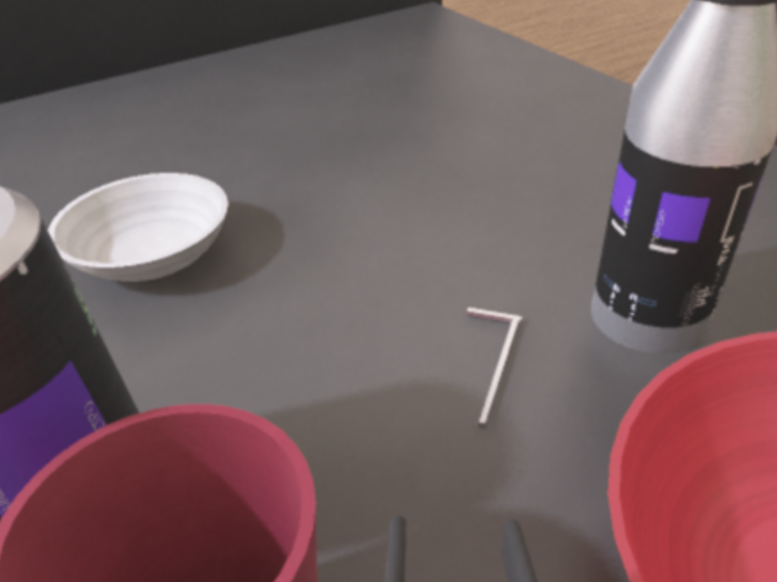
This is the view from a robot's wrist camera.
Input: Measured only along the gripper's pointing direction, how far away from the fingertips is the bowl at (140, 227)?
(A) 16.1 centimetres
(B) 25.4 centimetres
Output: B
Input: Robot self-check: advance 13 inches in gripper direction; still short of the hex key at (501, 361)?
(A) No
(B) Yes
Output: A
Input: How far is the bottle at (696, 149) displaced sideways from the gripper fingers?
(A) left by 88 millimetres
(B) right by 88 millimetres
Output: B
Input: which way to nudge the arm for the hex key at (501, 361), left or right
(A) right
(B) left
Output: A
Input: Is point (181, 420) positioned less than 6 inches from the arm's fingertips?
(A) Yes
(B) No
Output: A
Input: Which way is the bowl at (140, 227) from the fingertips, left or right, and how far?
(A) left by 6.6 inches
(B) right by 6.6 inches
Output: A
